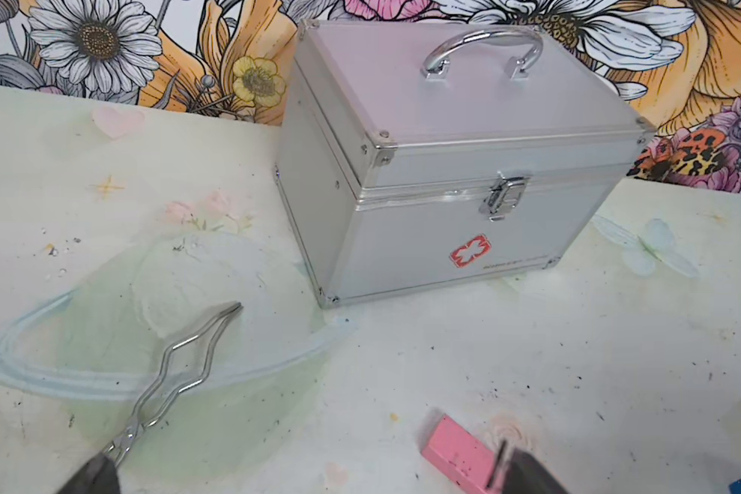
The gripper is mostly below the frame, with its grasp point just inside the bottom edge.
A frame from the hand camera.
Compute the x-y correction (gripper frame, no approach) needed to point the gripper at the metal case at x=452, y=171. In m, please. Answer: 0.099 meters to the right, 0.052 meters down
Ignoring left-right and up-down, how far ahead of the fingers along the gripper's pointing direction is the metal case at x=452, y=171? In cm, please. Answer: approx. 25.5 centimeters
